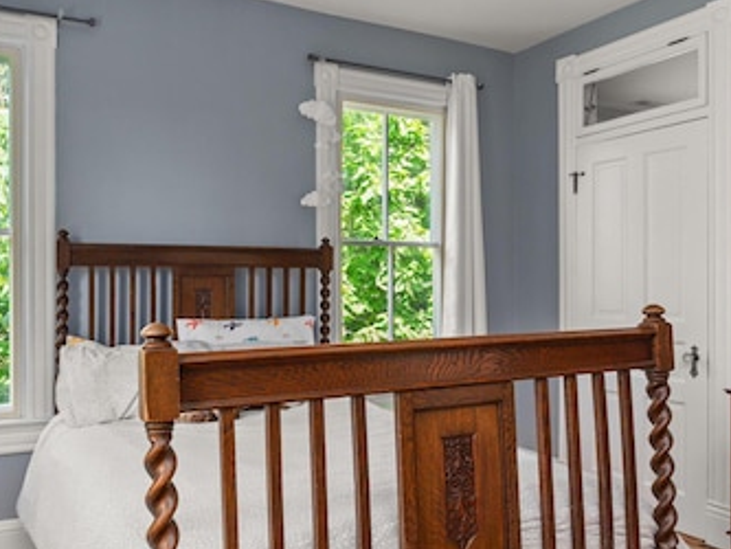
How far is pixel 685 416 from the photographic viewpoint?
3.79 meters

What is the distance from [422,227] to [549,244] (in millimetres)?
791

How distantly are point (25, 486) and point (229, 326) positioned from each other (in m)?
1.09

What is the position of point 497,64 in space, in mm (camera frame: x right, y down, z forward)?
(822, -1330, 4783)

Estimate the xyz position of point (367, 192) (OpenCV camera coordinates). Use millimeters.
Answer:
(3, -474, 4265)

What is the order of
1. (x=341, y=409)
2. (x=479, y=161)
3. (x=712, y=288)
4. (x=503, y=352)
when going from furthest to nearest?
(x=479, y=161) > (x=712, y=288) > (x=341, y=409) > (x=503, y=352)

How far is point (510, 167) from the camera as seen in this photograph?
190 inches

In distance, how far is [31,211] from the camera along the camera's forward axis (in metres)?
3.17

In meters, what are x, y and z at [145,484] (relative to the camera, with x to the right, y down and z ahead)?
(-0.62, 0.60, 2.03)

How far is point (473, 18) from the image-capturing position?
4.23 m

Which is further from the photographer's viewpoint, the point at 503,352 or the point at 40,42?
the point at 40,42

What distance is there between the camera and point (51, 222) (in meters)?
3.21

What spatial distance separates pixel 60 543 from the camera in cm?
197

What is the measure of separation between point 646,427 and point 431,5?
2.56 metres

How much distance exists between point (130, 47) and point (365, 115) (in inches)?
54.8

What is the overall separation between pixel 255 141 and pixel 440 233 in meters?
1.29

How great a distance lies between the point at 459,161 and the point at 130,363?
2278 mm

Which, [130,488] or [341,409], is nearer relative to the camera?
[130,488]

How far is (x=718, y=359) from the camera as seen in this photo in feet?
11.9

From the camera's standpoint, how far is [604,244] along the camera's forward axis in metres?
4.24

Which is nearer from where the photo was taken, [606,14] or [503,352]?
[503,352]

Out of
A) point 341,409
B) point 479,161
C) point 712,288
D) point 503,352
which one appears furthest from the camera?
point 479,161

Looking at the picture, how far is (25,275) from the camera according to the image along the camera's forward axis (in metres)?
3.17
